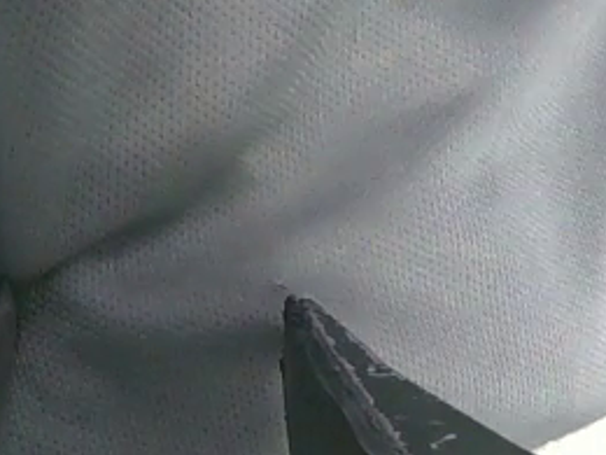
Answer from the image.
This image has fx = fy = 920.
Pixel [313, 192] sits 16.4 cm from the camera.
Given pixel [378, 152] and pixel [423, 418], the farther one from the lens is pixel [378, 152].
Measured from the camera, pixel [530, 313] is 19.4 cm away.
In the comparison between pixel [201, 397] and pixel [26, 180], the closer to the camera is pixel [26, 180].
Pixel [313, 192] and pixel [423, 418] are 7.3 cm apart.
